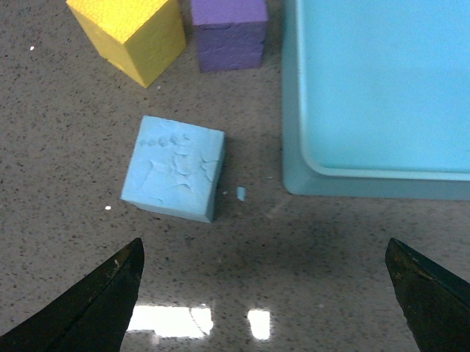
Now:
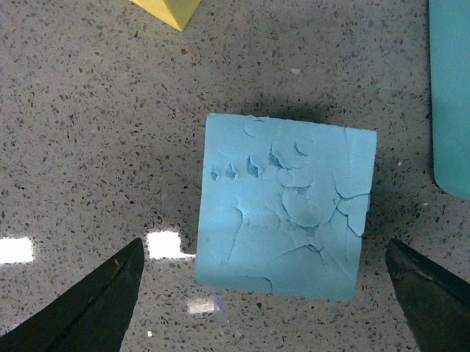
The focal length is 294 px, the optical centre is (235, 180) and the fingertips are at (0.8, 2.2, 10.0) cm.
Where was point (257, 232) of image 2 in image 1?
[159, 174]
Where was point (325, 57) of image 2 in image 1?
[225, 111]
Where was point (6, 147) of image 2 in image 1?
[19, 139]
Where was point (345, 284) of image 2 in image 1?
[200, 205]
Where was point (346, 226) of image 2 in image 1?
[205, 175]
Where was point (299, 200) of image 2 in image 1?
[182, 161]
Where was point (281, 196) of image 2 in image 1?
[173, 157]
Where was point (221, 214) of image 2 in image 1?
[141, 163]
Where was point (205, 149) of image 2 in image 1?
[139, 131]
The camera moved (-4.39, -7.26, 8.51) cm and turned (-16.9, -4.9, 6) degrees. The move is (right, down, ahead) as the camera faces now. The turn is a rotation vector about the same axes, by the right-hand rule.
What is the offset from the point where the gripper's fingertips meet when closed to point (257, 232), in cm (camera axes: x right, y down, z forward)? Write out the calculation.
Same point in image 1: (159, 174)
Lens distortion: small
Corrected for the turn = (159, 174) rotated by (16.9, 4.9, -6) degrees = (178, 92)
Parallax in y = 92 - 232 = -140 px
Pixels from centre = 92 - 180 = -88 px
Depth = (focal length · move down - pixels from centre · move ahead) / parallax = (294 · (-7.26) - (-88) · 8.51) / (-140) = (-2134.44 - (-748.88)) / (-140) = -1385.56 / (-140) = 9.9 cm
Right of the camera = (x - centre x) · depth / focal length = (257 - 235) · 9.9 / 294 = 0.7 cm
Down from the camera = (y - centre y) · depth / focal length = (232 - 180) · 9.9 / 294 = 1.8 cm
From the fingertips = (right, down, depth) - fingertips = (0.7, 1.8, 9.9) - (0.8, 2.2, 10.0) = (-0.1, -0.4, -0.1) cm
Between the fingers? yes
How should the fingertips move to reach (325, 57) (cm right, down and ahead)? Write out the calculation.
Same point in image 1: (225, 111)
Lens distortion: small
Corrected for the turn = (225, 111) rotated by (16.9, 4.9, -6) degrees = (238, 10)
Parallax in x = 238 - 325 = -87 px
Pixels from centre = 238 - 235 = 3 px
Depth = (focal length · move right - pixels from centre · move ahead) / parallax = (294 · (-4.39) - 3 · 8.51) / (-87) = (-1290.66 - 25.53) / (-87) = -1316.19 / (-87) = 15.1 cm
Right of the camera = (x - centre x) · depth / focal length = (325 - 235) · 15.1 / 294 = 4.6 cm
Down from the camera = (y - centre y) · depth / focal length = (57 - 180) · 15.1 / 294 = -6.3 cm
From the fingertips = (right, down, depth) - fingertips = (4.6, -6.3, 15.1) - (0.8, 2.2, 10.0) = (3.8, -8.5, 5.1) cm
Between the fingers? no
